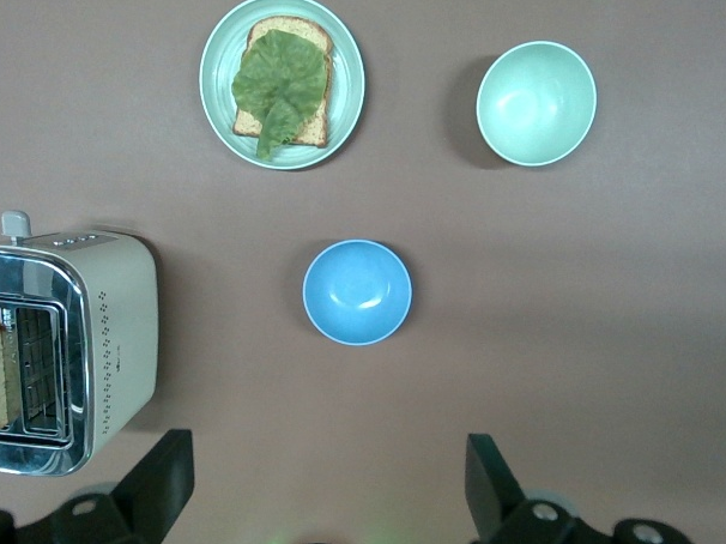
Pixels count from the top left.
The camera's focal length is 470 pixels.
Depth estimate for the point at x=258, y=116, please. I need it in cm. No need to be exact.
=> Looks like 57 cm.
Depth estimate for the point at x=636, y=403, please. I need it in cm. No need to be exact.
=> Looks like 65 cm.
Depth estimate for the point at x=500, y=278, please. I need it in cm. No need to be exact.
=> Looks like 62 cm.
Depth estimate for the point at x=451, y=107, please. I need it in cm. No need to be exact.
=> Looks like 58 cm.
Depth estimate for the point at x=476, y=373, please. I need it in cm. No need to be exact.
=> Looks like 65 cm.
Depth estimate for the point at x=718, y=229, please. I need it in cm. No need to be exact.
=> Looks like 60 cm.
